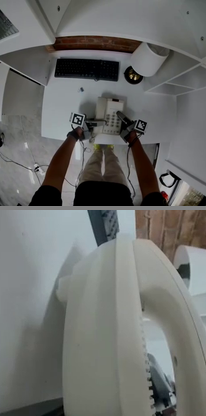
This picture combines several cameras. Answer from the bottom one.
What is the distance between the camera and the point at <199, 280>?
Approx. 29.0 centimeters.
Give the depth of the point at <172, 226> relative to the camera.
Approx. 40.7 centimeters.
What is the distance between the camera and the point at <195, 255>?
Approx. 28.2 centimeters.
